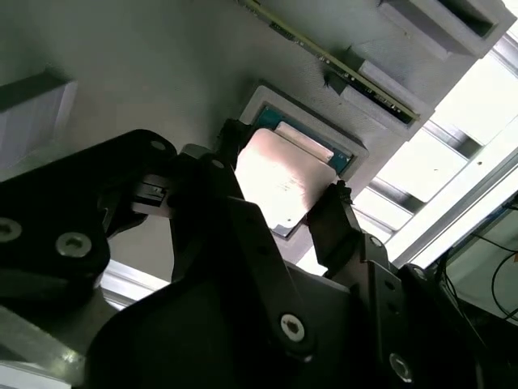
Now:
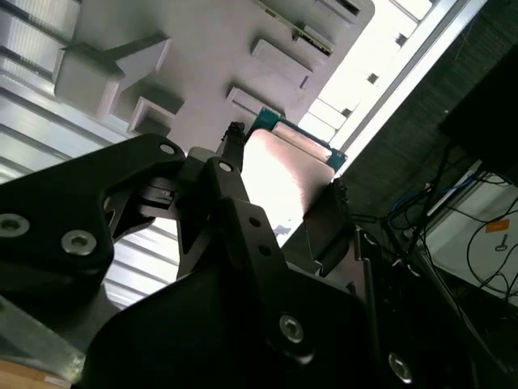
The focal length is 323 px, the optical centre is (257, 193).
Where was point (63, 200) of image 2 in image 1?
on the gripper
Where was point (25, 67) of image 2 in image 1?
out of view
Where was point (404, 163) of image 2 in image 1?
hidden
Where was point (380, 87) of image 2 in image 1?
[482, 166]
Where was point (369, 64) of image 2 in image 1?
[469, 126]
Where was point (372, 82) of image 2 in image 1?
[470, 156]
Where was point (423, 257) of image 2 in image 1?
[443, 288]
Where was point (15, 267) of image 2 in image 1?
on the gripper
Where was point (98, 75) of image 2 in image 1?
out of view
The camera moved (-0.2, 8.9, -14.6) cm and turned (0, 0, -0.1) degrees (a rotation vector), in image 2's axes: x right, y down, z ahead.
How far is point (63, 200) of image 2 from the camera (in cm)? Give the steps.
In image 1: it moves with the camera, so can't triangulate
Depth ≈ 7.0 cm
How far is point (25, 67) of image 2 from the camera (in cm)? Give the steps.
In image 1: out of view, so can't triangulate
Depth ≈ 30.2 cm
